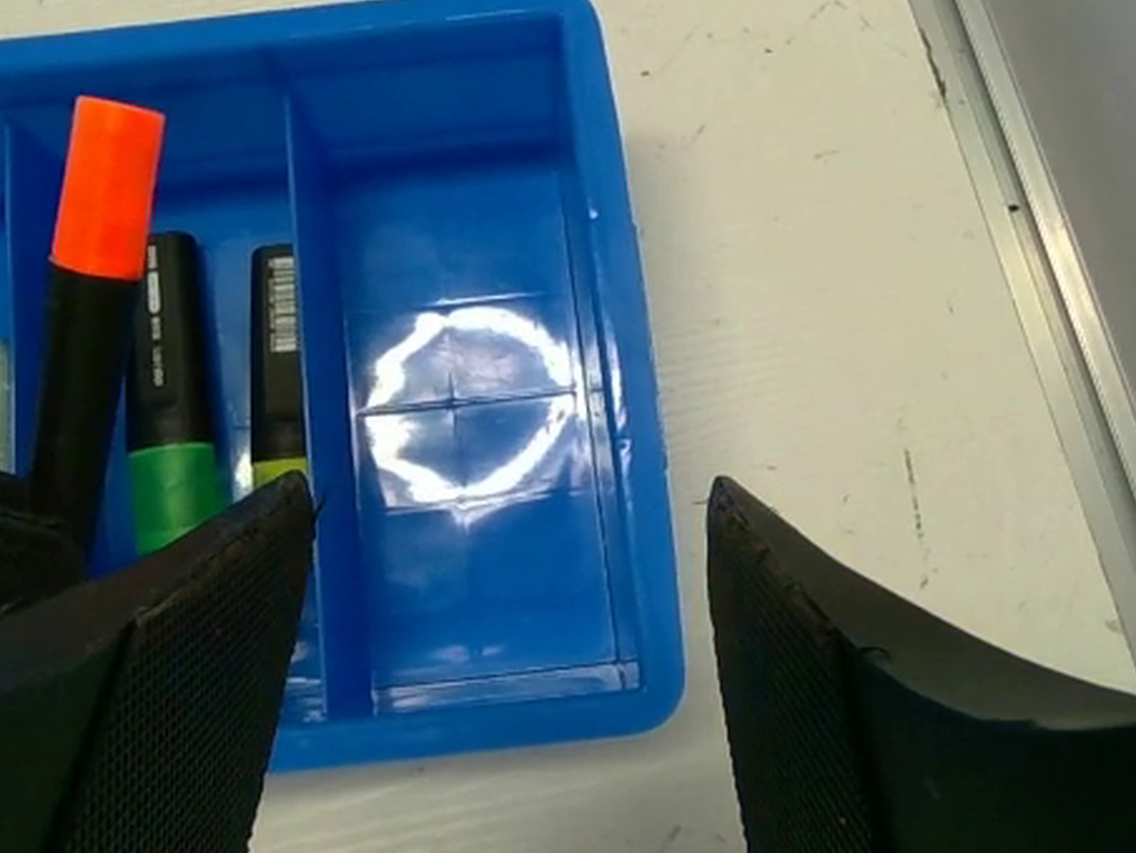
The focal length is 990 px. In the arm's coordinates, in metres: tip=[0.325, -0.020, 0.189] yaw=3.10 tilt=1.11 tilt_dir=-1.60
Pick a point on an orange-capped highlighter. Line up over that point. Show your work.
Orange-capped highlighter: at (99, 277)
Spot straight below the gripper: (537, 562)
Offset right in the image ≈ -0.080 m
Offset up in the image ≈ 0.045 m
Image right, in the arm's axes = (cos(yaw), sin(yaw)) = (cos(3.10), sin(3.10)) = (-0.999, 0.042)
Image up, in the arm's axes = (-sin(yaw), cos(yaw)) = (-0.042, -0.999)
Move = offset right · image right + offset up · image up = -0.080 · (-0.999, 0.042) + 0.045 · (-0.042, -0.999) = (0.078, -0.048) m
Goal = tip + move = (0.325, -0.020) + (0.078, -0.048) = (0.403, -0.068) m
Distance to move = √(0.078² + (-0.048)²) = 0.092 m
Lined up already (within 0.02 m)? 0.092 ≥ 0.02, so no
